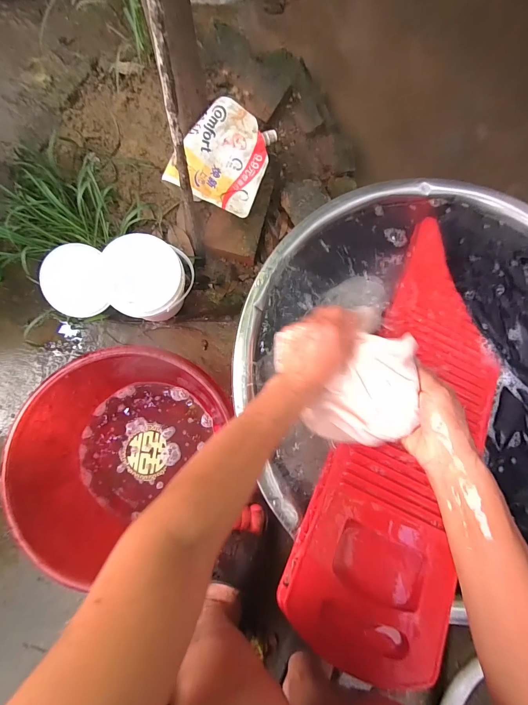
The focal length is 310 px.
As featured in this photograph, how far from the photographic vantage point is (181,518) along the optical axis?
0.781 feet

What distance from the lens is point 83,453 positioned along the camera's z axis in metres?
0.584

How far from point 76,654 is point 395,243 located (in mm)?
585

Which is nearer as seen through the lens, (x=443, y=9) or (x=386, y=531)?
(x=386, y=531)

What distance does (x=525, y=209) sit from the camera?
0.511 meters

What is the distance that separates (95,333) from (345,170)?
2.070 ft

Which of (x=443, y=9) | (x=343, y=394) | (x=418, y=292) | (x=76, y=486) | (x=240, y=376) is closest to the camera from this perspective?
(x=343, y=394)

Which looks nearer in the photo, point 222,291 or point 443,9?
point 222,291

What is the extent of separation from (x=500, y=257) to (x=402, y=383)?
0.361 m

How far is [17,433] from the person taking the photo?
0.469 meters

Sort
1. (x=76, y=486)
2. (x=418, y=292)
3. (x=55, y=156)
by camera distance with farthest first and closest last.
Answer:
(x=55, y=156)
(x=76, y=486)
(x=418, y=292)

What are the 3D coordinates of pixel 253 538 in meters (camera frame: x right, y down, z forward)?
(-0.019, 0.324, 0.543)

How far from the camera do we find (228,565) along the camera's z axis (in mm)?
513

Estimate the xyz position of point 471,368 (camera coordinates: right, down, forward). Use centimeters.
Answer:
(32.8, 2.6, 49.1)

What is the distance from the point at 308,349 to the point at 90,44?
0.926 m

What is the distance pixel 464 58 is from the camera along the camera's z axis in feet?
2.984

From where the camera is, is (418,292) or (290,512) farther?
(418,292)

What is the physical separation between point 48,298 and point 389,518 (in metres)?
0.642

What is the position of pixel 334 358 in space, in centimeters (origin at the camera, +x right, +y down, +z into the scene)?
(8.7, 0.8, 38.5)

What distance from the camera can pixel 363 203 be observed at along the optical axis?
52.5cm

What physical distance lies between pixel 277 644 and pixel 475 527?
466mm

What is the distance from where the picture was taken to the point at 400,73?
99.3cm

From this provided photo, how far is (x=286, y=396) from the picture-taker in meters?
0.353
